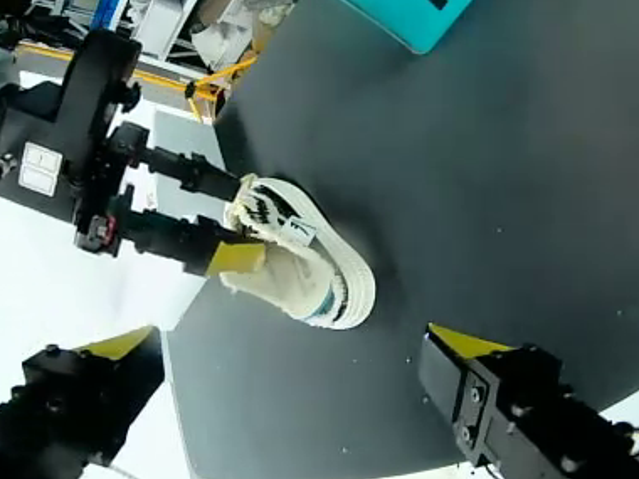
<question>Find how much deeper the surface at (x=416, y=432) is than the surface at (x=46, y=133) in this image. [metres] Leave out the unit.</question>
<answer>0.143</answer>
<question>Give the depth of the surface at (x=10, y=185) relative to the camera. [metres] Leave out the unit.</question>
<answer>0.142</answer>
<question>Does the surface at (x=195, y=74) lie farther from the camera than the surface at (x=370, y=336)? Answer yes or no.</question>
<answer>Yes.</answer>
<question>Tell me which of the surface at (x=365, y=274) and the surface at (x=138, y=342) is more distant from the lens.</question>
<answer>surface at (x=365, y=274)</answer>
<question>distance from the surface at (x=370, y=336) to the surface at (x=365, y=274)? [metres] Leave out the unit.</question>
<answer>0.062</answer>
